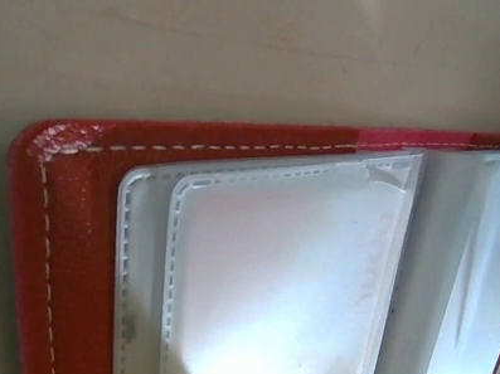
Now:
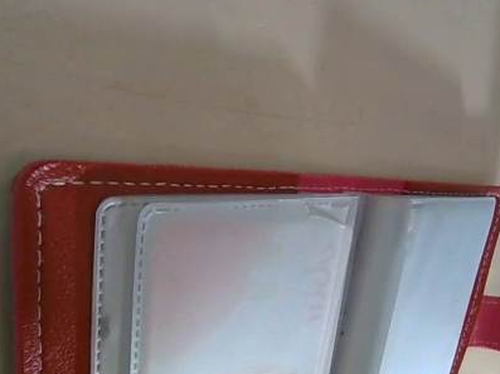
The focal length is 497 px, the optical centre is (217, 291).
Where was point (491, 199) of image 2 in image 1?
out of view
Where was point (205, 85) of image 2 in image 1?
[244, 9]
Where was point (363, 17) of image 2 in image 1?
out of view
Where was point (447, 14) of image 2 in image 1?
out of view
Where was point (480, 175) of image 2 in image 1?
out of view
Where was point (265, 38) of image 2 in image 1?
out of view
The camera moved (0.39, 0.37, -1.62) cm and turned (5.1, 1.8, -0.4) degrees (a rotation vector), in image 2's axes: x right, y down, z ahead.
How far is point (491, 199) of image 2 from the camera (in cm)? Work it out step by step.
Match in image 1: out of view, so can't triangulate
Depth ≈ 15.1 cm
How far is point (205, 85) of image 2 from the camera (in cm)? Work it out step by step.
Match in image 1: (244, 9)
Lens distortion: small
Without the rotation = (244, 9) rotated by (-5.1, -1.8, 0.4) degrees = (229, 65)
Disparity in x = 229 - 205 = 24 px
Pixels from centre = 229 - 217 = 12 px
Depth = (focal length * move right - pixels from centre * move ahead) / disparity = (497 * 0.39 - 12 * (-1.62)) / 24 = (193.83 - (-19.44)) / 24 = 213.27 / 24 = 8.9 cm
